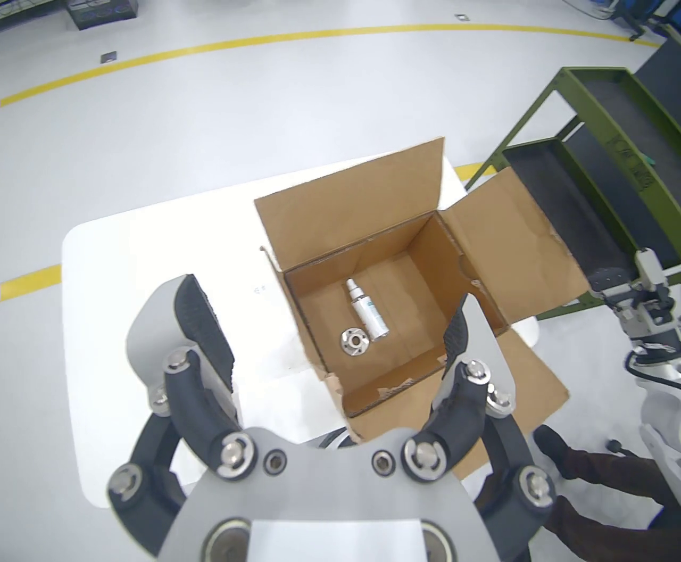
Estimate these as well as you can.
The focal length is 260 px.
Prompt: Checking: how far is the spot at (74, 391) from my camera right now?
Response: approx. 0.46 meters

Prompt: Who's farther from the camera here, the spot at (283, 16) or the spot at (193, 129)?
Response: the spot at (283, 16)

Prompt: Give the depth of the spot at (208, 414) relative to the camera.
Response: approx. 0.07 meters

